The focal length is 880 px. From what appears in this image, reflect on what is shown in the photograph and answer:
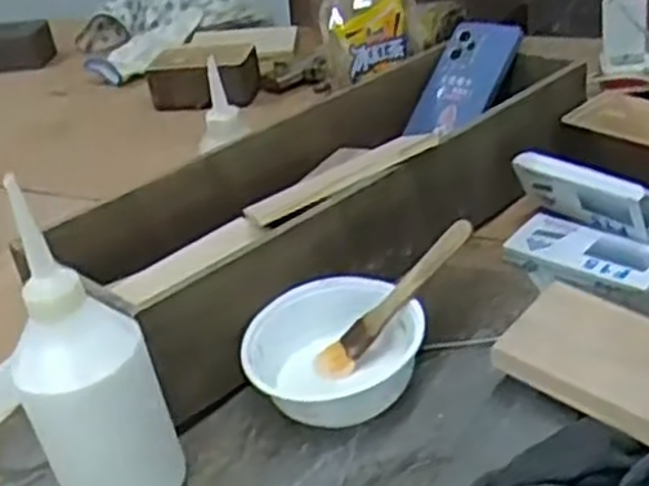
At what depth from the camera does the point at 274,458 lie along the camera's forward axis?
54.8cm

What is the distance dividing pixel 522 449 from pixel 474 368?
8.4 centimetres

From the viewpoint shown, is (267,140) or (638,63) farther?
(638,63)

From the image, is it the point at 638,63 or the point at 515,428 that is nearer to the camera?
the point at 515,428

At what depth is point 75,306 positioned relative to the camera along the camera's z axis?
0.469m

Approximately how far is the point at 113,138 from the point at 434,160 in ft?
1.637

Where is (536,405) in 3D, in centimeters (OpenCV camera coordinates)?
(13.1, 10.0, 53.9)

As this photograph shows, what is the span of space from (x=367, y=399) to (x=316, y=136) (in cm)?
31.7

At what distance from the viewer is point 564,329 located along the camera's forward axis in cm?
54.2

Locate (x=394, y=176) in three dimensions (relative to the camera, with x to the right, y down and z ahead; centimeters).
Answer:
(5.2, -4.9, 65.6)

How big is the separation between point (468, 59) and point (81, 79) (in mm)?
600

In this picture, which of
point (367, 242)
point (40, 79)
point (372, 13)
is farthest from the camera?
point (40, 79)

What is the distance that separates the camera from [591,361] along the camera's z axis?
0.526 m

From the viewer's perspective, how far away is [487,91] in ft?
2.753

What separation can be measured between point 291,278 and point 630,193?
0.261 m

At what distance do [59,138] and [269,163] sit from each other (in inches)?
16.21

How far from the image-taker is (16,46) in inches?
51.06

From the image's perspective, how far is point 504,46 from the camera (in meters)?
0.837

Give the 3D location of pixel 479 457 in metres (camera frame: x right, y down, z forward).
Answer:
(0.090, 0.124, 0.507)

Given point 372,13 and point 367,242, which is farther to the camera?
point 372,13

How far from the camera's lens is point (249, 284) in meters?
0.586

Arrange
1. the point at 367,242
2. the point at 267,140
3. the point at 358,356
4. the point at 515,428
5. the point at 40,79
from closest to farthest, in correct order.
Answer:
the point at 515,428 < the point at 358,356 < the point at 367,242 < the point at 267,140 < the point at 40,79

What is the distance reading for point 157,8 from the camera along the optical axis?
4.203 feet
